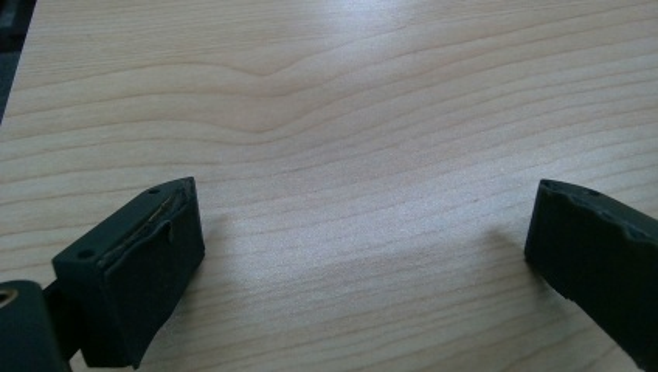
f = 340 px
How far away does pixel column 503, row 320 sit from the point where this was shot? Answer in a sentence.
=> The range from the camera to pixel column 503, row 320 is 89 mm.
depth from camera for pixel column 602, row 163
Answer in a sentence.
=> Relative to the camera, pixel column 602, row 163 sits at a depth of 108 mm.
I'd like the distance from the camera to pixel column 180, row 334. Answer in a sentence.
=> Relative to the camera, pixel column 180, row 334 sits at a depth of 89 mm.
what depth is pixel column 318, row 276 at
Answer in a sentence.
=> Along the camera's viewing axis, pixel column 318, row 276 is 95 mm out.
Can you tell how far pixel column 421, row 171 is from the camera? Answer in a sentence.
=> The distance between the lens and pixel column 421, row 171 is 108 mm.
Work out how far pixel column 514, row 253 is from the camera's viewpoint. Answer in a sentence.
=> Seen from the camera, pixel column 514, row 253 lies at a depth of 97 mm.
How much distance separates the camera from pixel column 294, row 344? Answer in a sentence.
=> The camera sees pixel column 294, row 344 at a depth of 88 mm.
